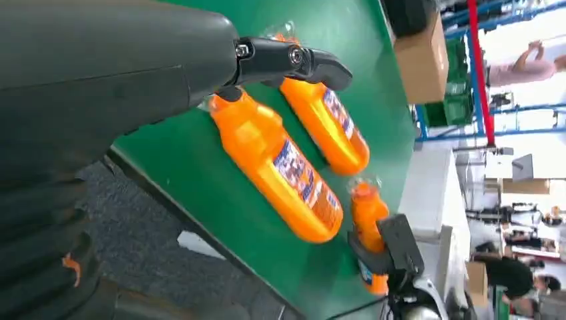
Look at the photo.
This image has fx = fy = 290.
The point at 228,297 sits 127 centimeters from the camera.
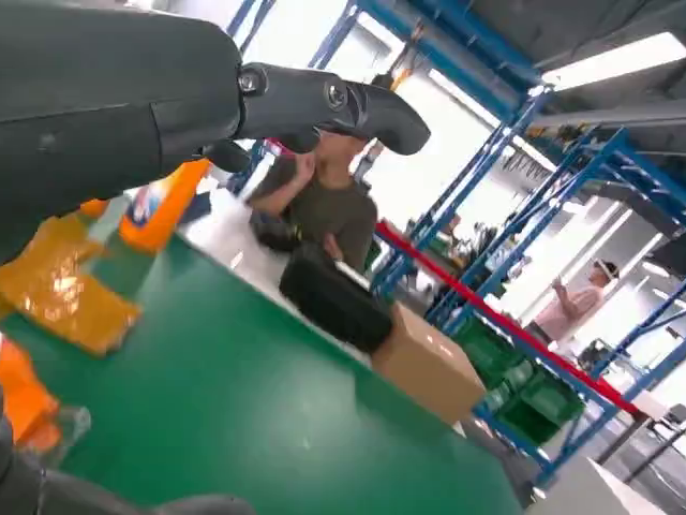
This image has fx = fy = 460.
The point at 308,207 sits 148 centimeters from the camera.
